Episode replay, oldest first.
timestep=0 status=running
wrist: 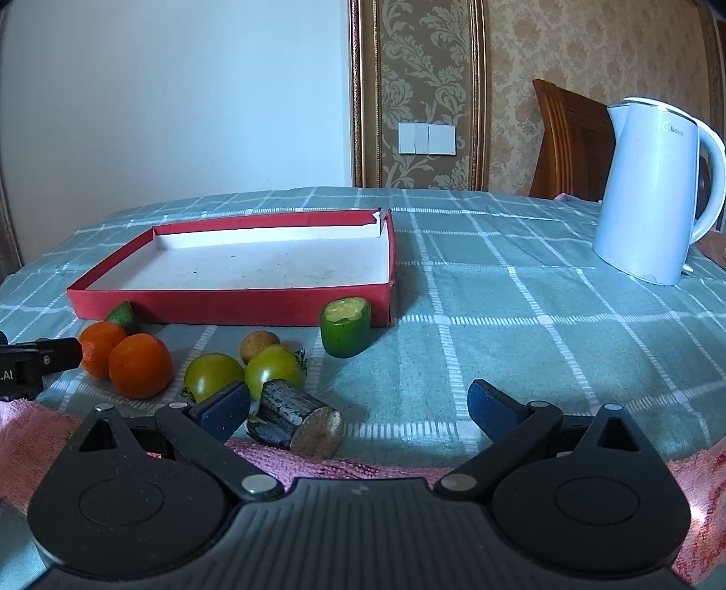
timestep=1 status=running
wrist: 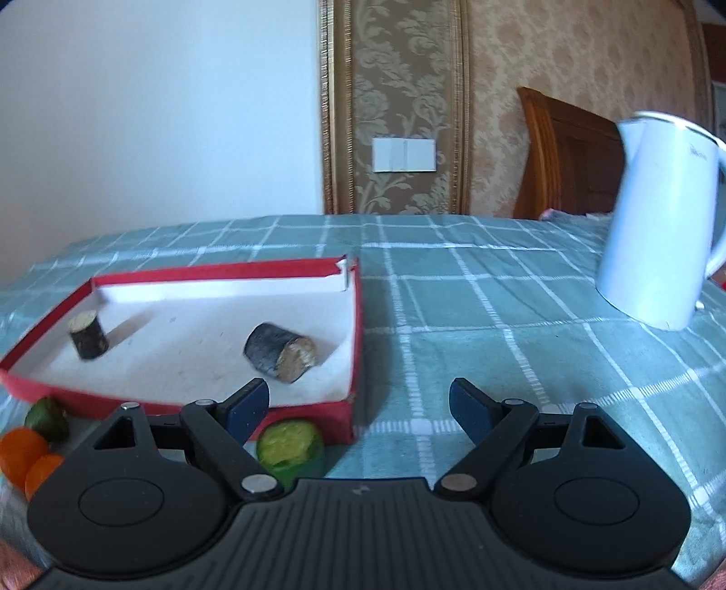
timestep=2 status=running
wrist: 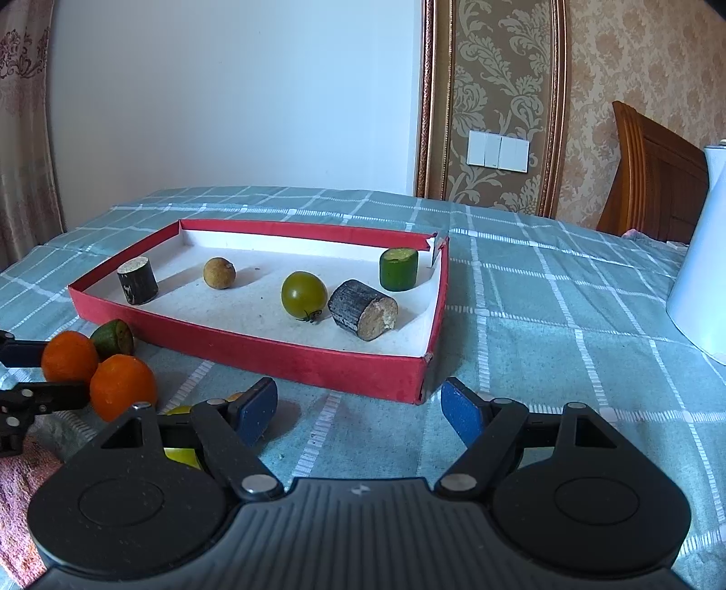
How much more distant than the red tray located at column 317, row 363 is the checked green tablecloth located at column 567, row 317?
89mm

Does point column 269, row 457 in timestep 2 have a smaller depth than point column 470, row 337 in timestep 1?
Yes

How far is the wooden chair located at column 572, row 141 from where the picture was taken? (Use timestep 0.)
881mm

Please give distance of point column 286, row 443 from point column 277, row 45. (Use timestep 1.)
912mm

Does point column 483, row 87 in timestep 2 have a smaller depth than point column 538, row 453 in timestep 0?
No

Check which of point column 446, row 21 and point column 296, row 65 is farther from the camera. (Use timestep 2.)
Point column 296, row 65

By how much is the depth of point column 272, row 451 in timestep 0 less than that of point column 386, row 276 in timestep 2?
154mm

